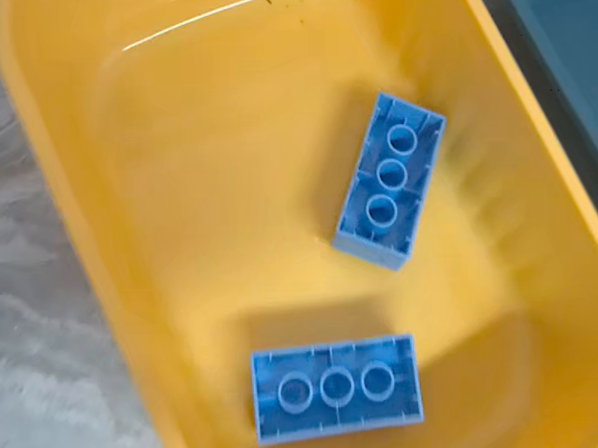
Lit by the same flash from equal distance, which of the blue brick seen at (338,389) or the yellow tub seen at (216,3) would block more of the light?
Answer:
The yellow tub.
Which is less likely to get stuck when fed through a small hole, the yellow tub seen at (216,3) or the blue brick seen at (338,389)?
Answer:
The blue brick.
